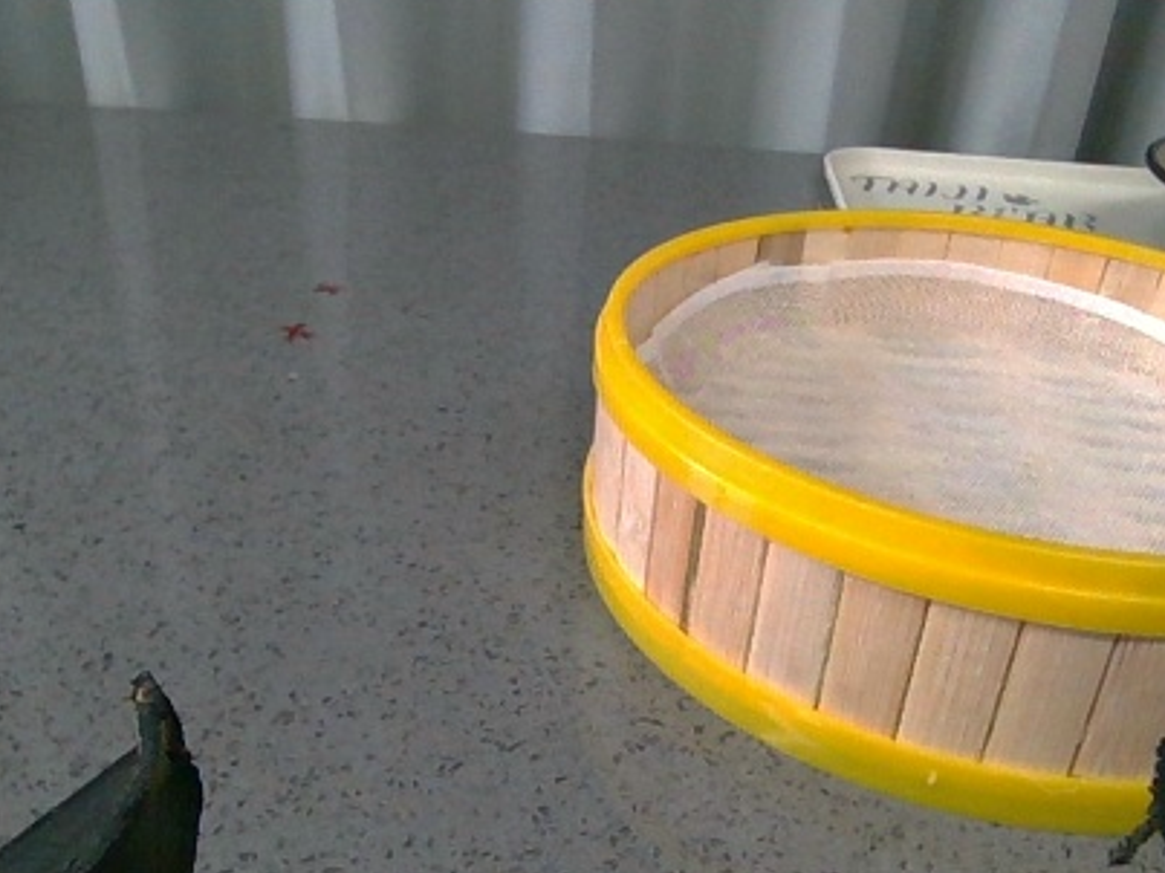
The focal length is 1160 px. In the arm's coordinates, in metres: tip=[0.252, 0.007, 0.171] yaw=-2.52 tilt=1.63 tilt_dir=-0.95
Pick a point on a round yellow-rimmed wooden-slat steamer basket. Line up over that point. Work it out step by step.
Round yellow-rimmed wooden-slat steamer basket: at (987, 672)
Spot straight below the gripper: below the picture
Error right in the picture ≈ 0.077 m
Error up in the picture ≈ 0.109 m
Picture right, in the arm's axes = (cos(yaw), sin(yaw)) = (cos(-2.52), sin(-2.52)) = (-0.813, -0.582)
Picture up, in the arm's axes = (-sin(yaw), cos(yaw)) = (0.582, -0.813)
Move = error right × picture right + error up × picture up = 0.077 × (-0.813, -0.582) + 0.109 × (0.582, -0.813) = (0.001, -0.133) m
Target = tip + move = (0.252, 0.007) + (0.001, -0.133) = (0.253, -0.126) m
Distance to move = √(0.001² + (-0.133)²) = 0.133 m
Lined up already (within 0.02 m)? 0.133 ≥ 0.02, so no
